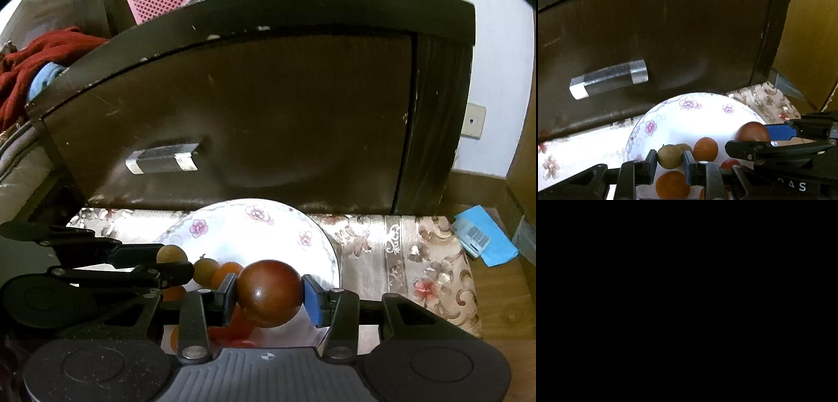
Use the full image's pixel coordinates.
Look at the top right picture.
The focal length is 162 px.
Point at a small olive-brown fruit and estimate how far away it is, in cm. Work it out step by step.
Position in the image: (669, 157)
Opposite edges: (670, 144), (670, 169)
Size in the image = 169 - 144 = 25 px
Physical size: about 2.4 cm
Depth = focal length * physical size / size in the image = 162 * 2.4 / 25 = 15.6 cm
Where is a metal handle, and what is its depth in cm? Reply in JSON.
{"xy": [608, 79], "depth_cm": 16.0}
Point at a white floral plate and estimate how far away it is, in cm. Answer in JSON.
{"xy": [686, 117], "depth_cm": 22.4}
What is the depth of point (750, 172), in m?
0.08
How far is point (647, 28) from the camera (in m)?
0.15
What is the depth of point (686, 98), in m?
0.22
